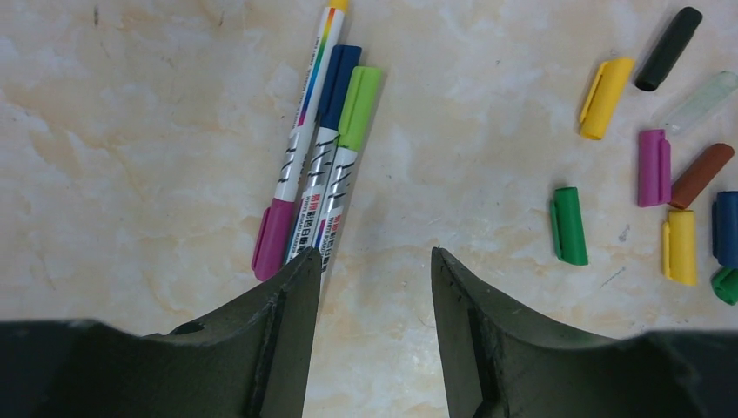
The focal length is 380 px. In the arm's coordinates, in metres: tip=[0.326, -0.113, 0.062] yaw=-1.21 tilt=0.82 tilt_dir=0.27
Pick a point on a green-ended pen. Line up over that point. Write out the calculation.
Green-ended pen: at (367, 74)
Going straight down, the gripper lands at: (366, 241)
Offset right in the picture ≈ -0.002 m
Offset up in the picture ≈ 0.081 m
Picture right, in the arm's axes = (cos(yaw), sin(yaw)) = (cos(-1.21), sin(-1.21)) = (0.353, -0.936)
Picture up, in the arm's axes = (-sin(yaw), cos(yaw)) = (0.936, 0.353)
Move = offset right × picture right + offset up × picture up = -0.002 × (0.353, -0.936) + 0.081 × (0.936, 0.353) = (0.075, 0.030) m
New position = tip + move = (0.326, -0.113) + (0.075, 0.030) = (0.401, -0.083) m
Length of the move = √(0.075² + 0.030²) = 0.081 m
Lined up already (within 0.02 m)? 0.081 ≥ 0.02, so no
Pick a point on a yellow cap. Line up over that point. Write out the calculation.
Yellow cap: at (680, 226)
Going straight down, the gripper lands at: (366, 241)
Offset right in the picture ≈ 0.170 m
Offset up in the picture ≈ 0.008 m
Picture right, in the arm's axes = (cos(yaw), sin(yaw)) = (cos(-1.21), sin(-1.21)) = (0.353, -0.936)
Picture up, in the arm's axes = (-sin(yaw), cos(yaw)) = (0.936, 0.353)
Move = offset right × picture right + offset up × picture up = 0.170 × (0.353, -0.936) + 0.008 × (0.936, 0.353) = (0.067, -0.156) m
New position = tip + move = (0.326, -0.113) + (0.067, -0.156) = (0.393, -0.269) m
Length of the move = √(0.067² + (-0.156)²) = 0.170 m
Lined up already (within 0.02 m)? 0.170 ≥ 0.02, so no
